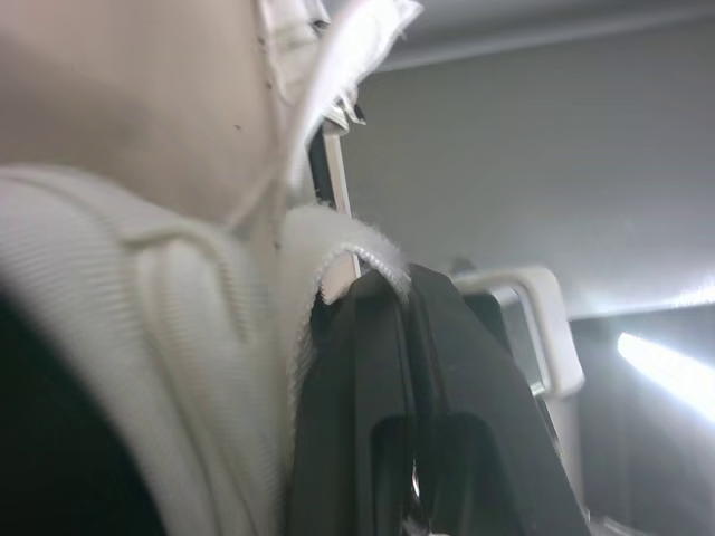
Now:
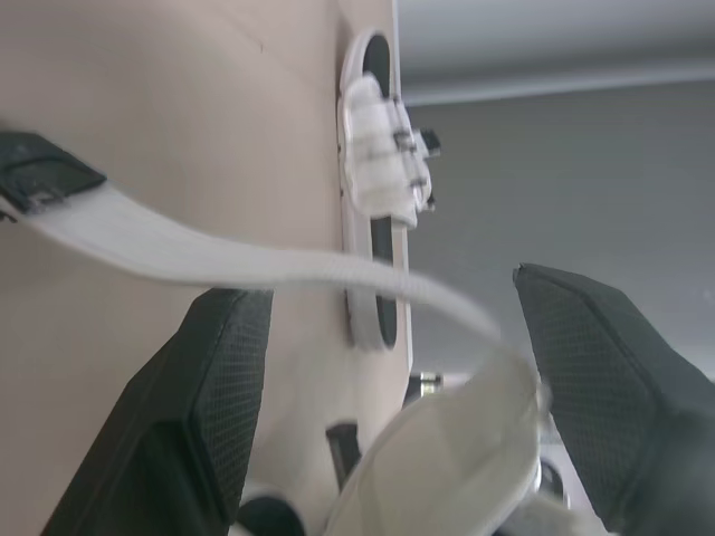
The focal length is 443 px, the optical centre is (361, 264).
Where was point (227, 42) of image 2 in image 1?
out of view
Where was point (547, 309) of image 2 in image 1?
on the gripper
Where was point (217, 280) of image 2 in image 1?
moved
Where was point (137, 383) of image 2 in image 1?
on the gripper
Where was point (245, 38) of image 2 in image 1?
out of view
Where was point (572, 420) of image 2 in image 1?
on the gripper
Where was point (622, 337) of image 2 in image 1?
on the gripper
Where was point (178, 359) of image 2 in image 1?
on the gripper
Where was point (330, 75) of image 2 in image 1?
out of view
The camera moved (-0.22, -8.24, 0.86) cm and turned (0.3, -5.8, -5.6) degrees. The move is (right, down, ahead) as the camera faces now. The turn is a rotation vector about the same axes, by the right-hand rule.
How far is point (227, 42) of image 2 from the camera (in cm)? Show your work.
Same point in image 1: out of view, so can't triangulate
Depth ≈ 19.6 cm
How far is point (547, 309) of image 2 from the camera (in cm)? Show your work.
Same point in image 1: it moves with the camera, so can't triangulate
Depth ≈ 8.9 cm
